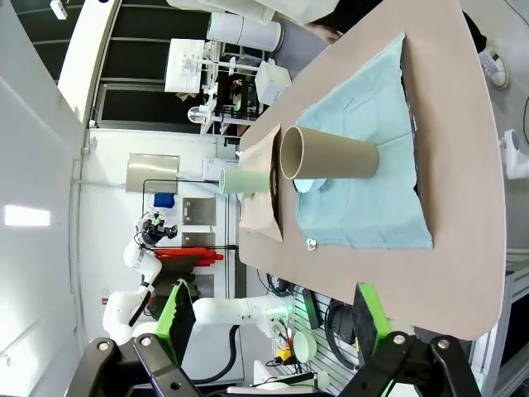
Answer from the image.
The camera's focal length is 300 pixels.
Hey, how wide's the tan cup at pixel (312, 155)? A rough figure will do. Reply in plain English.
A grasp on the tan cup at pixel (312, 155) requires a jaw opening of about 3 inches.
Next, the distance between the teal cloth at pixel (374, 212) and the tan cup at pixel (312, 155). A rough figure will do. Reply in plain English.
Going straight from the teal cloth at pixel (374, 212) to the tan cup at pixel (312, 155) covers 6 inches.
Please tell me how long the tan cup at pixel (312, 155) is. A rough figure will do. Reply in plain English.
Tip to tip, the tan cup at pixel (312, 155) measures about 7 inches.
